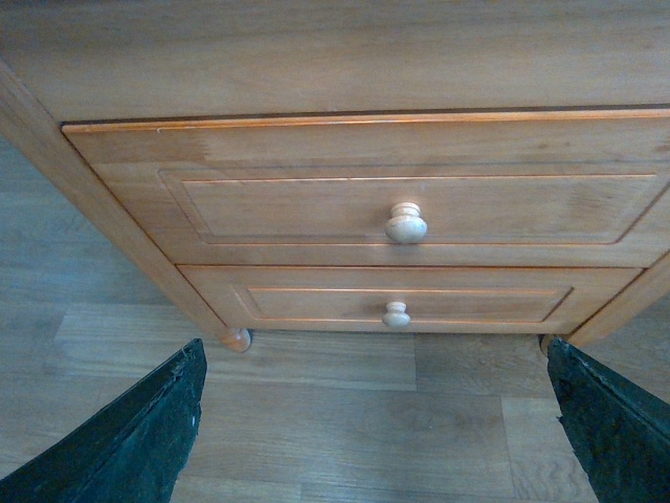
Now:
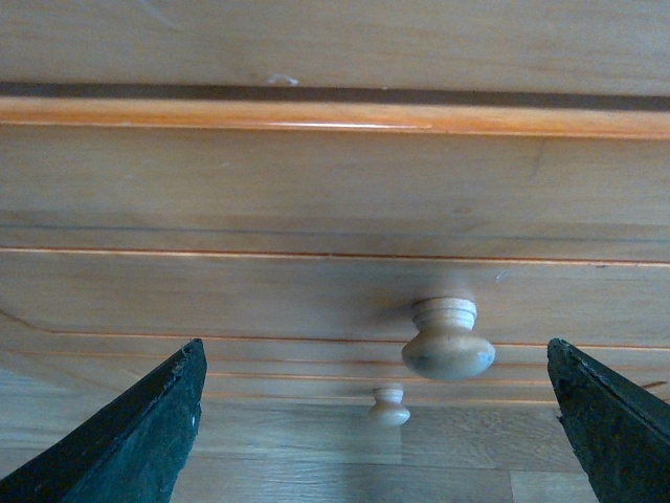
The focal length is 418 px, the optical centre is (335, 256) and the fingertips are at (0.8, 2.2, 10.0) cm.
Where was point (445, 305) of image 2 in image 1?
[402, 205]
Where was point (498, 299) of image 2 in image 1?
[427, 202]
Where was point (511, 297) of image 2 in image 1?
[433, 200]
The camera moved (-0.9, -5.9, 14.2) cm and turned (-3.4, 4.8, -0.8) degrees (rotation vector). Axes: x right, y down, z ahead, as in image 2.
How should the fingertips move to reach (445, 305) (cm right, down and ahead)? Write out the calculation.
Same point in image 1: (402, 205)
Lens distortion: small
Corrected for the turn = (402, 205) rotated by (3.4, -4.8, 0.8) degrees = (368, 181)
Shift in y = 181 - 305 = -124 px
Pixels from centre = 181 - 256 = -75 px
Depth = (focal length * move down - pixels from centre * move ahead) / shift = (418 * (-5.9) - (-75) * 14.2) / (-124) = (-2466.2 - (-1065)) / (-124) = -1401.2 / (-124) = 11.3 cm
Right of the camera = (x - centre x) * depth / focal length = (445 - 335) * 11.3 / 418 = 3.0 cm
Down from the camera = (y - centre y) * depth / focal length = (305 - 256) * 11.3 / 418 = 1.3 cm
Offset = (right, down, depth) - fingertips = (3.0, 1.3, 11.3) - (0.8, 2.2, 10.0) = (2.2, -0.9, 1.3) cm
Between the fingers? no
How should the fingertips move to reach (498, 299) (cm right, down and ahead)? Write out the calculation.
Same point in image 1: (427, 202)
Lens distortion: small
Corrected for the turn = (427, 202) rotated by (3.4, -4.8, 0.8) degrees = (392, 179)
Shift in y = 179 - 299 = -120 px
Pixels from centre = 179 - 256 = -77 px
Depth = (focal length * move down - pixels from centre * move ahead) / shift = (418 * (-5.9) - (-77) * 14.2) / (-120) = (-2466.2 - (-1093.4)) / (-120) = -1372.8 / (-120) = 11.4 cm
Right of the camera = (x - centre x) * depth / focal length = (498 - 335) * 11.4 / 418 = 4.4 cm
Down from the camera = (y - centre y) * depth / focal length = (299 - 256) * 11.4 / 418 = 1.2 cm
Offset = (right, down, depth) - fingertips = (4.4, 1.2, 11.4) - (0.8, 2.2, 10.0) = (3.6, -1.0, 1.4) cm
Between the fingers? no
